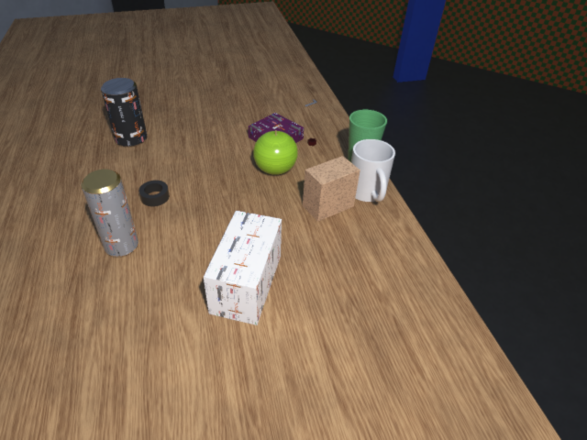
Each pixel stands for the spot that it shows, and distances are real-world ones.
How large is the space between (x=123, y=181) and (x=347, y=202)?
1.347ft

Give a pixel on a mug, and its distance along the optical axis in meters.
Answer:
(372, 169), 0.739 meters

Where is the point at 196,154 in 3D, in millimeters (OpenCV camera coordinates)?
(-193, -131, 873)

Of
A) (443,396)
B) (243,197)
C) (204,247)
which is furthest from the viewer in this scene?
(243,197)

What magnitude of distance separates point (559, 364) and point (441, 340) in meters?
1.295

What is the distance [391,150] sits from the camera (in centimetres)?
76.5

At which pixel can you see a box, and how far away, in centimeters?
(330, 188), 70.8 centimeters

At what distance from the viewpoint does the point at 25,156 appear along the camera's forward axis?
2.781 ft

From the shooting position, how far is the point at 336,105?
3.390ft

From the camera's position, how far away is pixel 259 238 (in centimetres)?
59.7

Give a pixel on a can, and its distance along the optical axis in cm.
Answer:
[124, 112], 82.6 cm

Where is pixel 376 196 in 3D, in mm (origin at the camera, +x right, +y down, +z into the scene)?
(139, -39, 755)

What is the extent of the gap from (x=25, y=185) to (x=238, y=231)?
1.504 feet

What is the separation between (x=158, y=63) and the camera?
1174 millimetres

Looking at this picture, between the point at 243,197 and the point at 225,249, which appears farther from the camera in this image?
the point at 243,197

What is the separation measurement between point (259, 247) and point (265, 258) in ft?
0.070

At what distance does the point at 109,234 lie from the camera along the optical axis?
0.628 meters

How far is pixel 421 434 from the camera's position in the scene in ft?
1.641

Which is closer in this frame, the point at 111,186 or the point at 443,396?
the point at 443,396

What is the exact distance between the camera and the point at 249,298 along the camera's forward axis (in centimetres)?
55.3
